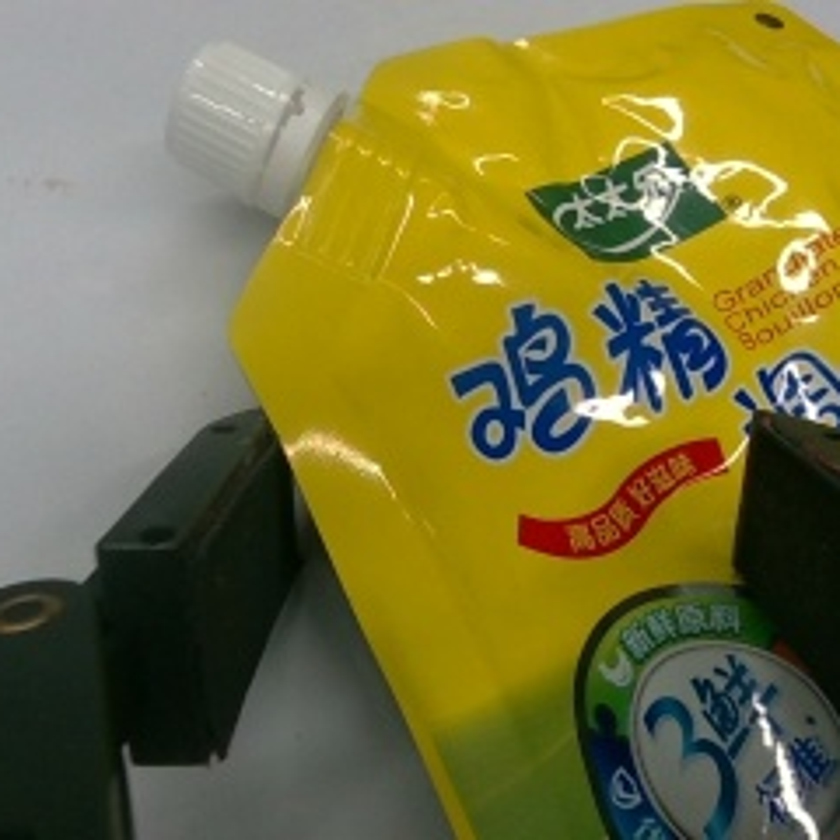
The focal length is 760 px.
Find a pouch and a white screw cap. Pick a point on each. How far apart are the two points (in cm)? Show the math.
Pouch: at (680, 404), depth ≈ 11.8 cm
White screw cap: at (236, 120), depth ≈ 11.0 cm
Difference across the image ≈ 7.9 cm
Depth difference = 11.8 - 11.0 = 0.8 cm
Total distance = sqrt(difference across the image^2 + depth difference^2) = sqrt(7.9^2 + 0.8^2) = 7.9 cm
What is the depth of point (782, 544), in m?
0.08
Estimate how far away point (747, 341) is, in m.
0.13
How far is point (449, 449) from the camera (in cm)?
10.3
